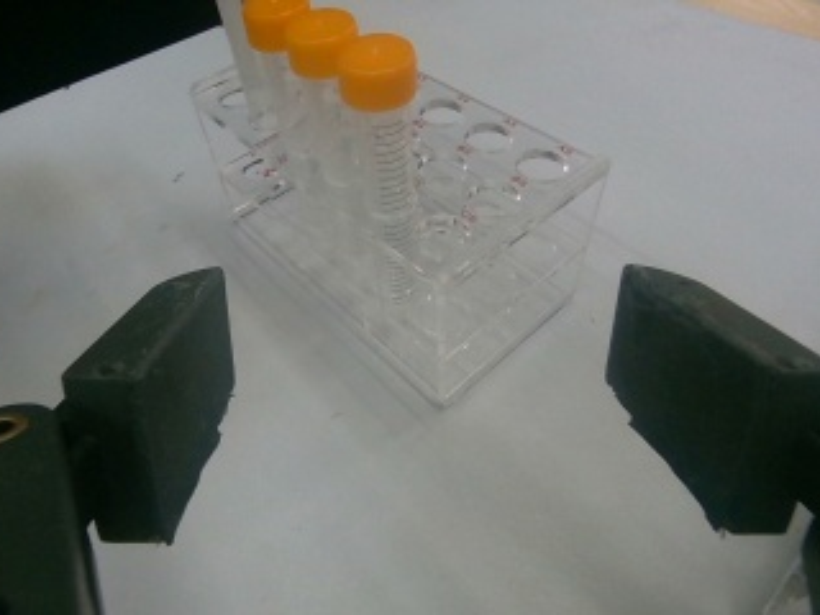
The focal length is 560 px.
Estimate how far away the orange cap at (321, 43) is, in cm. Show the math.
True size ≈ 1.7 cm
Opposite edges: (288, 43), (349, 43)
Size in the image = 349 − 288 = 61 px
Distance from the camera = focal length × true size ÷ size in the image = 560 × 1.7 ÷ 61 = 15.6 cm
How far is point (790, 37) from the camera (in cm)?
36.1
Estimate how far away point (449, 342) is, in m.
0.196
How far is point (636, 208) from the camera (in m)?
0.274
